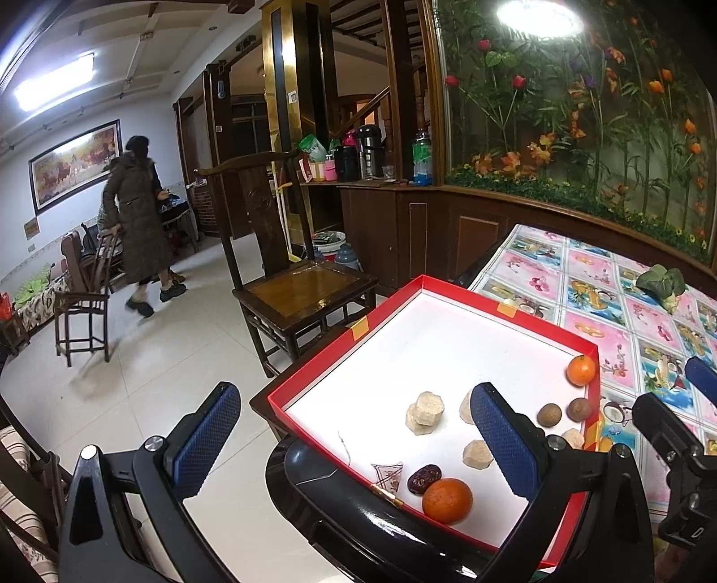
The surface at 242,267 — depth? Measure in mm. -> 2557 millimetres
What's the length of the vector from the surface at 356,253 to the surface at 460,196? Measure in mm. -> 779 millimetres
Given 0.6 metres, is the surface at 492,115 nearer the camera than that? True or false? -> false
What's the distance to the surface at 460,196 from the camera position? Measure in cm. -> 134.3 centimetres
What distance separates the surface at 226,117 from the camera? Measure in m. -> 2.670 metres
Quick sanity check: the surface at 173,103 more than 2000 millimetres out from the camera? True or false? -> true
